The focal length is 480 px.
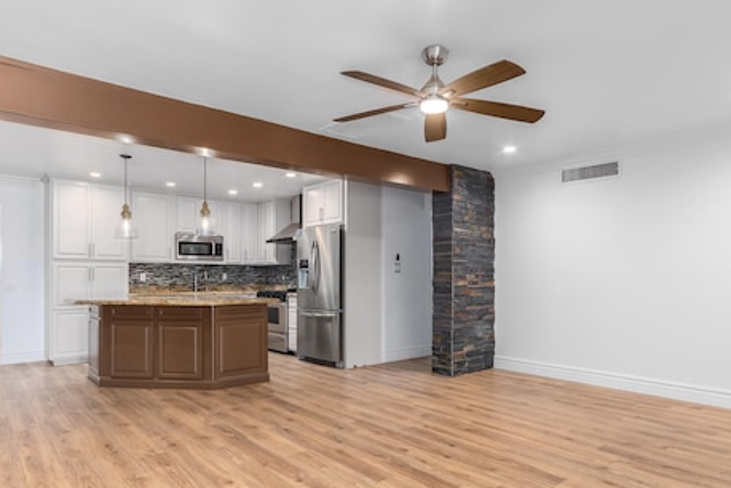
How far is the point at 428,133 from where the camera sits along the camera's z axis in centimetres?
326

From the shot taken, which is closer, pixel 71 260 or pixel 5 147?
pixel 5 147

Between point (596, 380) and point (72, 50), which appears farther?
point (596, 380)

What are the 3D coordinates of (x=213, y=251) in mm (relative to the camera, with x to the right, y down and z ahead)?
(-2562, 137, 8039)

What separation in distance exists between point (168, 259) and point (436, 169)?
14.9 feet

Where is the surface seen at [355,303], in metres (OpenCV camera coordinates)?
(-0.14, 0.80, 6.27)

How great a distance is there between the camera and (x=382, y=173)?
524cm

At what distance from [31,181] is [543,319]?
23.8 feet

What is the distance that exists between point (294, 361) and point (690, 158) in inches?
209

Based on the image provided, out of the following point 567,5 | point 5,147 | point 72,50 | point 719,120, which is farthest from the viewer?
point 5,147

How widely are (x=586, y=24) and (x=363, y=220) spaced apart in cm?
405

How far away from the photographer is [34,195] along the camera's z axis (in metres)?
6.87

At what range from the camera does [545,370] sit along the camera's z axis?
5.74 meters

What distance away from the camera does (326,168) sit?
4716mm

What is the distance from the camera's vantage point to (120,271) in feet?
23.5

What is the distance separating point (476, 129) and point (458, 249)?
177 centimetres

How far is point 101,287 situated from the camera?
22.8ft

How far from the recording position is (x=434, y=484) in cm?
275

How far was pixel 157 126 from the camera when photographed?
3.66 m

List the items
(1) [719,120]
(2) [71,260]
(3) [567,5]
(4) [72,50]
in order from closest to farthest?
(3) [567,5] < (4) [72,50] < (1) [719,120] < (2) [71,260]

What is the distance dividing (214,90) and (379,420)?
2935mm

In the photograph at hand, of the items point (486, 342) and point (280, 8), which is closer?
point (280, 8)

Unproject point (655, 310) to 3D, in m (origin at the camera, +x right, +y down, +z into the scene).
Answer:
(3.00, 0.69, 4.88)
